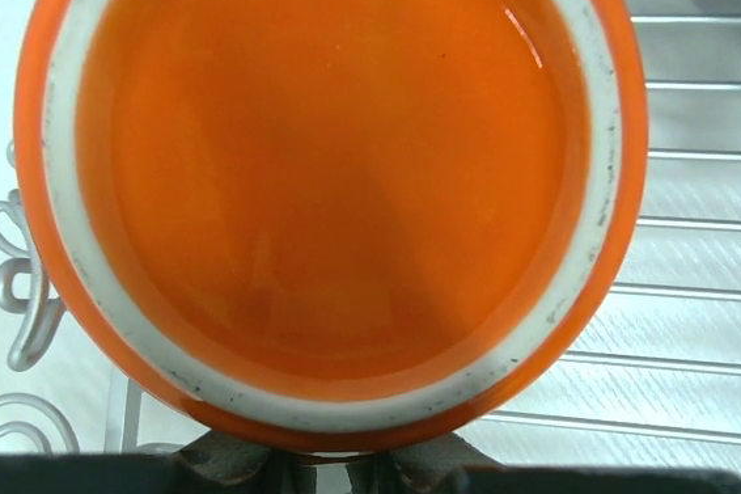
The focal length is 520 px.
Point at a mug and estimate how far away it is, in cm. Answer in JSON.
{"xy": [333, 202], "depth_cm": 9.4}
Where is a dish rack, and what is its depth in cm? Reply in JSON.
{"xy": [661, 383], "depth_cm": 20.5}
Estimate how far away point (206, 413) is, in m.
0.084
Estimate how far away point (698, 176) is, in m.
0.203
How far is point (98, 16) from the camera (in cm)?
7.9
